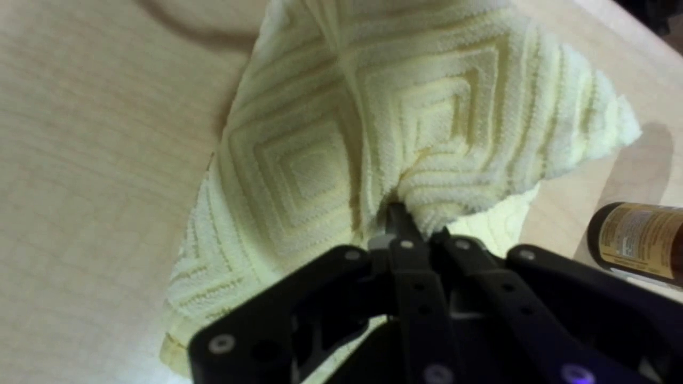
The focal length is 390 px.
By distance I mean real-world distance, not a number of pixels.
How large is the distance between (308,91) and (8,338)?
6.98 inches

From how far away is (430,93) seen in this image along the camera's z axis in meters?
0.150

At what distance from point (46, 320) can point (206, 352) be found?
0.151 meters

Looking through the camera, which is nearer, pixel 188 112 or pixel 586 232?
pixel 188 112

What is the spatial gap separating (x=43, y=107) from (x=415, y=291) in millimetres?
188

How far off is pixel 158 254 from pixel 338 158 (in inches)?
4.08

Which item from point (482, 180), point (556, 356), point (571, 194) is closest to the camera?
point (556, 356)

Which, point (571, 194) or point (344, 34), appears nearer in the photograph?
point (344, 34)

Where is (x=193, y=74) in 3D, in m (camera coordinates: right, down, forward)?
(-0.074, -0.059, 0.193)

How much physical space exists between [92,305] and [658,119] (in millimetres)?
354

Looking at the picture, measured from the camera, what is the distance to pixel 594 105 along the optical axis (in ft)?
0.472

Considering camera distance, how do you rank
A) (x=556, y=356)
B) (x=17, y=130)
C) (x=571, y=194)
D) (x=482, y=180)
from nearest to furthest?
(x=556, y=356) → (x=482, y=180) → (x=17, y=130) → (x=571, y=194)

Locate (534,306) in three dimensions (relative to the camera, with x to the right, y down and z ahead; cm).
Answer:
(4.4, 2.6, 9.1)

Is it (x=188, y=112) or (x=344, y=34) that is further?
(x=188, y=112)

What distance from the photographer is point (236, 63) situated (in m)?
0.197

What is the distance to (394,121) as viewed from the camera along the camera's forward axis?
5.99 inches

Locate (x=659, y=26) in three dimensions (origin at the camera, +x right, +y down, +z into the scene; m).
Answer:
(0.257, -0.136, 0.318)

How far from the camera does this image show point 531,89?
5.62 inches

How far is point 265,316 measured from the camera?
94mm

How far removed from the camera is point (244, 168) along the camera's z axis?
17.2 centimetres

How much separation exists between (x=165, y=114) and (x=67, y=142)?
1.78 inches

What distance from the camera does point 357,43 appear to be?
152 mm

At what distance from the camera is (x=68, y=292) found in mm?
185
